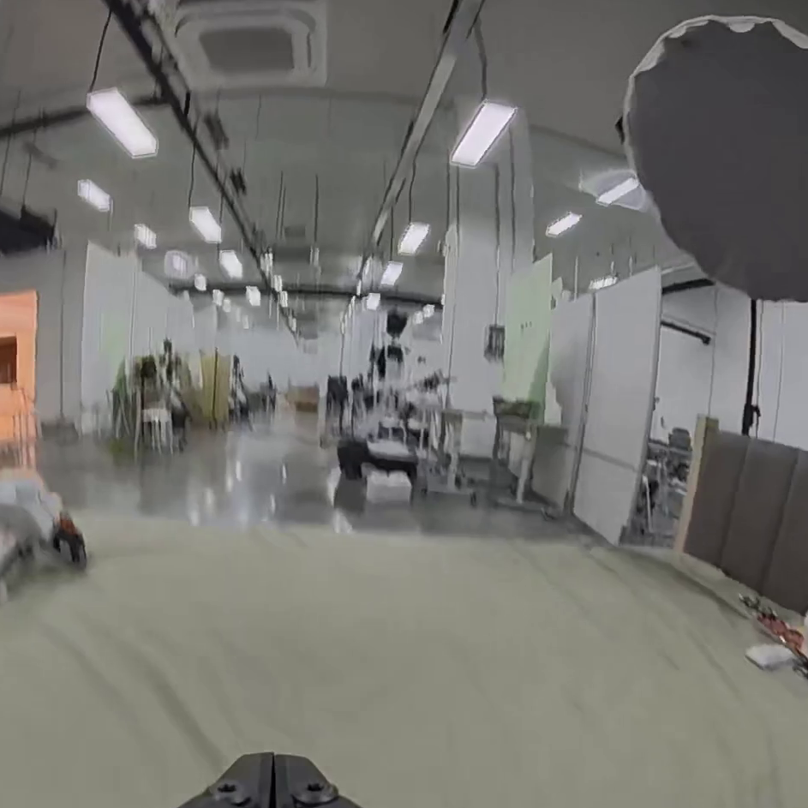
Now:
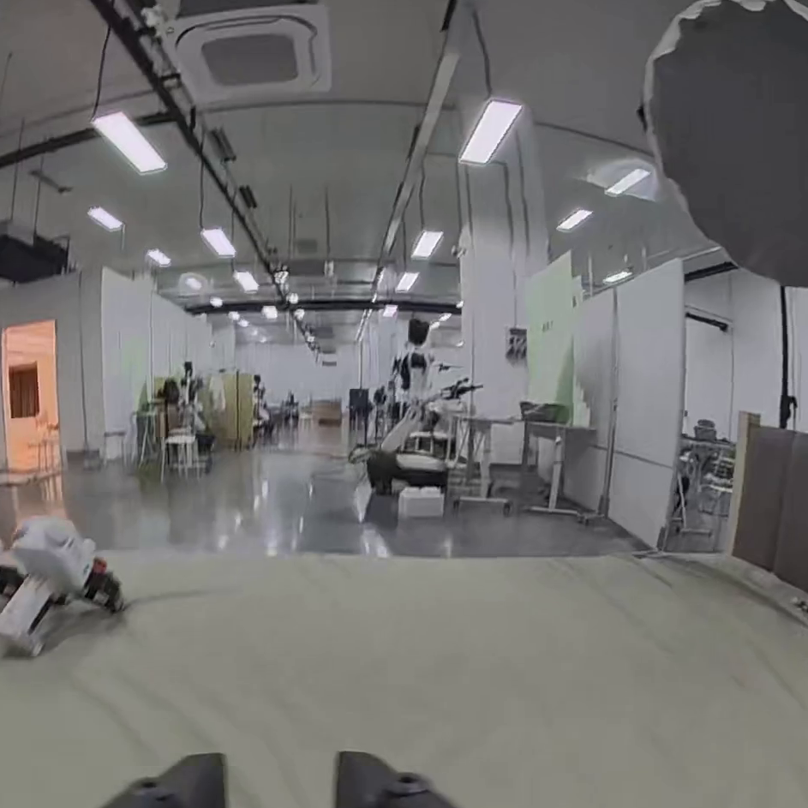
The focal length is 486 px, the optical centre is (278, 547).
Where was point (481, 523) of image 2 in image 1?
[446, 512]
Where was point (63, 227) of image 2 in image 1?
[51, 203]
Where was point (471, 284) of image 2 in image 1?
[454, 281]
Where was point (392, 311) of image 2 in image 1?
[375, 302]
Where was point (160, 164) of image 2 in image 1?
[152, 147]
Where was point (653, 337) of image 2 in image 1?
[627, 342]
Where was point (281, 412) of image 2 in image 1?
[258, 395]
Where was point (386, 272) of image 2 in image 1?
[371, 264]
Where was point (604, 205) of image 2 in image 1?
[594, 212]
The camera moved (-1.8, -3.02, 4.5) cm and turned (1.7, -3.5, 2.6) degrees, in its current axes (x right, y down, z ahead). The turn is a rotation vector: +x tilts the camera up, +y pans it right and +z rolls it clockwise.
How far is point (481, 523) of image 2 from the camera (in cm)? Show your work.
In image 1: (446, 512)
Lens distortion: too large to triangulate
Estimated depth ≈ 327.6 cm
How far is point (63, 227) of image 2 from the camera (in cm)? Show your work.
In image 1: (51, 203)
Lens distortion: too large to triangulate
Estimated depth ≈ 572.1 cm
